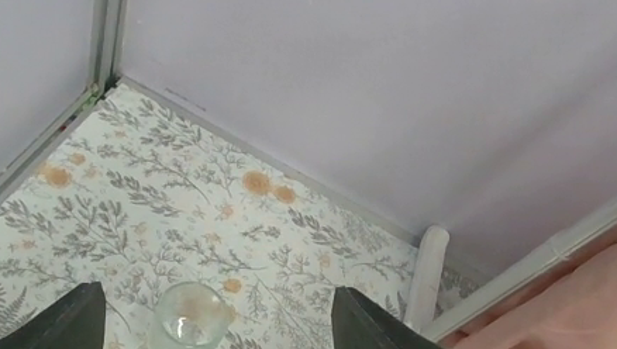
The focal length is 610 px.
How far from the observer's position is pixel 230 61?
0.78 meters

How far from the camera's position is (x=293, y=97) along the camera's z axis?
30.79 inches

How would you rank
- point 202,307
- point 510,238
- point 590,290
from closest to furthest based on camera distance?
point 590,290, point 202,307, point 510,238

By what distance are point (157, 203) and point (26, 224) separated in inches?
6.22

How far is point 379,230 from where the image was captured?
83.7 cm

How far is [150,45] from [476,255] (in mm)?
525

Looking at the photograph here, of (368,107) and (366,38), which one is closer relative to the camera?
(366,38)

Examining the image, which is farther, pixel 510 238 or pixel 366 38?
pixel 510 238

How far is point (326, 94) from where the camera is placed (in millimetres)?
761

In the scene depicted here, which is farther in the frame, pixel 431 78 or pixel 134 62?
pixel 134 62

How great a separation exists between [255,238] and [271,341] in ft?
0.45

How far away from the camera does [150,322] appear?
634 mm

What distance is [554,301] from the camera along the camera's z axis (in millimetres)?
547

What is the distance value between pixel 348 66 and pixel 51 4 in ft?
1.12

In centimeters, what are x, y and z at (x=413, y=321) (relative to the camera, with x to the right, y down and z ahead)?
(12.4, 17.7, 73.6)

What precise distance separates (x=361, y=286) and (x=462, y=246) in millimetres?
172

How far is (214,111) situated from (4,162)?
28.7 cm

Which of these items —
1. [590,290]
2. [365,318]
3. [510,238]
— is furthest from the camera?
[510,238]

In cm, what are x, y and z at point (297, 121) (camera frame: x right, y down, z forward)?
(-1.7, -6.8, 80.5)

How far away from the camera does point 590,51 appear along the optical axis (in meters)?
0.62

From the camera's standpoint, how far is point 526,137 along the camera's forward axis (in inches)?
27.93

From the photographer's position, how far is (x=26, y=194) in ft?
2.22

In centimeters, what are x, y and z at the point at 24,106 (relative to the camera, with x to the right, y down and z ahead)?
(-34.0, -8.3, 69.4)
